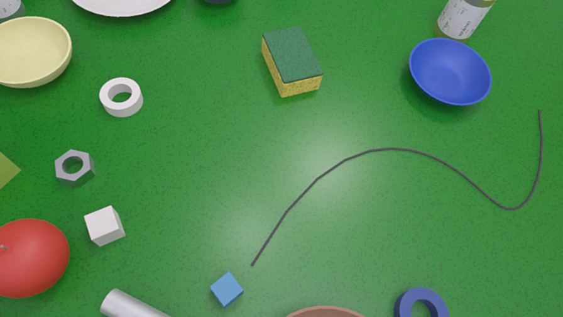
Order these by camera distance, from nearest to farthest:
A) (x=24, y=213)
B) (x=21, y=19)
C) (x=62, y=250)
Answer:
(x=62, y=250), (x=24, y=213), (x=21, y=19)

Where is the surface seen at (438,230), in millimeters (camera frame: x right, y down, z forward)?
(204, 94, 507)

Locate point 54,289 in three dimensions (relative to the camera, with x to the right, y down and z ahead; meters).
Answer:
(-0.250, 0.144, 0.429)

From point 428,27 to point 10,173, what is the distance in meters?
0.663

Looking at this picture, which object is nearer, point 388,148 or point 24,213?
point 24,213

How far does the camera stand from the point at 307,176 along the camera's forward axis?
0.523m

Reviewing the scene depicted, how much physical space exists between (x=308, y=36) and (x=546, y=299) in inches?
19.42

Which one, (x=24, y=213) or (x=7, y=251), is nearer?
(x=7, y=251)

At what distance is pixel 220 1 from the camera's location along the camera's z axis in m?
0.622

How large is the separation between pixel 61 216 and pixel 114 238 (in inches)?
2.88

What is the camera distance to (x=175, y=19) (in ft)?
2.046

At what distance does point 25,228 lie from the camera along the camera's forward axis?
0.390m

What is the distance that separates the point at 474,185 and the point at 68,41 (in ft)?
1.978

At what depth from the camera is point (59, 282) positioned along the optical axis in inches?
17.05

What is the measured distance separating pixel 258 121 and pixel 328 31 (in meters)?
0.214

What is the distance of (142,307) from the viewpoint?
409 millimetres

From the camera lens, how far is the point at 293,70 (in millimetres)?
551

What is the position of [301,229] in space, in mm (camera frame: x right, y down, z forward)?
(25, 89, 488)

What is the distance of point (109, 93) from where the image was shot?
0.532 metres

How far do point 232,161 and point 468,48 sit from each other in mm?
416

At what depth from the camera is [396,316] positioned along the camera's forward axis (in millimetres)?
445

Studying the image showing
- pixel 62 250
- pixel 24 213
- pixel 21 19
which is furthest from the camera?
pixel 21 19

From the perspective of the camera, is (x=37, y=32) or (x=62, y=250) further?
(x=37, y=32)
